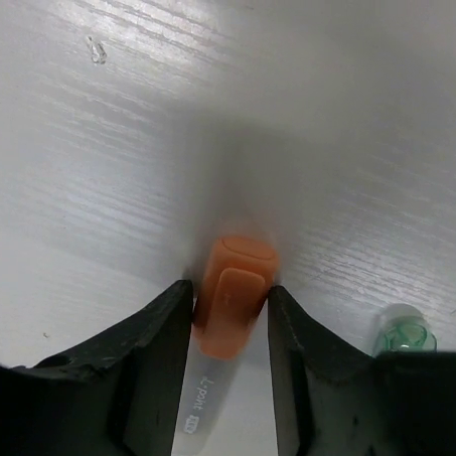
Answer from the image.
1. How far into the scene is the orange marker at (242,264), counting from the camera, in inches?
5.1 in
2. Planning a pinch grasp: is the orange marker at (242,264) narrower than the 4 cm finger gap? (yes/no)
yes
